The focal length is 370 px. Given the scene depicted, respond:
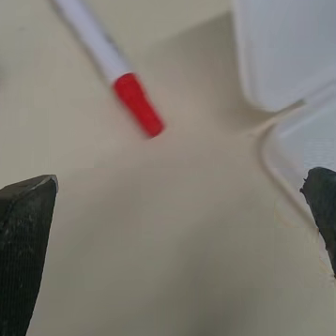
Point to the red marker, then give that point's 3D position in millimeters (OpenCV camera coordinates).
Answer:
(98, 48), at (-38, -66, 201)

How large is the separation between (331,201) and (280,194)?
9.0 centimetres

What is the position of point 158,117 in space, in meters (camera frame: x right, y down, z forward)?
(-0.005, -0.026, 0.189)

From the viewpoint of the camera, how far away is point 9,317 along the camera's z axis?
2.70 inches

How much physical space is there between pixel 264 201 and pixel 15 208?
0.126m

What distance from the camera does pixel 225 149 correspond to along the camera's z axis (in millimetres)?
188

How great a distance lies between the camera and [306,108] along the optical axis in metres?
0.201

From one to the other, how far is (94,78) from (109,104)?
0.020m

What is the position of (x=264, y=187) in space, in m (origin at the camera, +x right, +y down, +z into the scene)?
(0.046, 0.009, 0.179)

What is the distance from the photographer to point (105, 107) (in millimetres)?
193

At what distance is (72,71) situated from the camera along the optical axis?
0.202 meters

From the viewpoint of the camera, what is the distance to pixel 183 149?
185 mm

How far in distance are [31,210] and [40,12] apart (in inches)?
7.26

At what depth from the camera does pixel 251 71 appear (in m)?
0.164

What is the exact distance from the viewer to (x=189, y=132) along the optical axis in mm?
191
